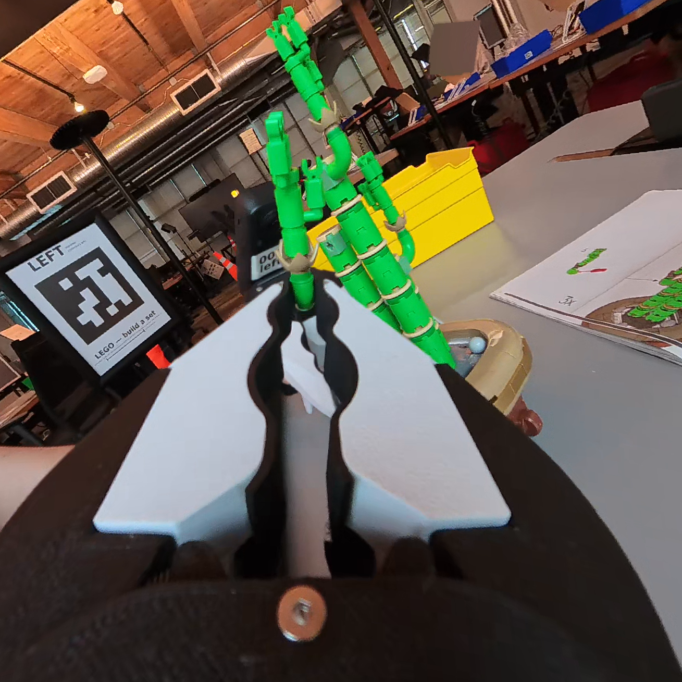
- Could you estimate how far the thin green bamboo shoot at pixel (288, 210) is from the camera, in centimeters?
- 12.4 cm
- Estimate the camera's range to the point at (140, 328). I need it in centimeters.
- 90.1 cm
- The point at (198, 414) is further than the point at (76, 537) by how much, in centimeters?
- 2.1 cm
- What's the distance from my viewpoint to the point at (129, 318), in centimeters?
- 88.6 cm
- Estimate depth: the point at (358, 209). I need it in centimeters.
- 20.7 cm
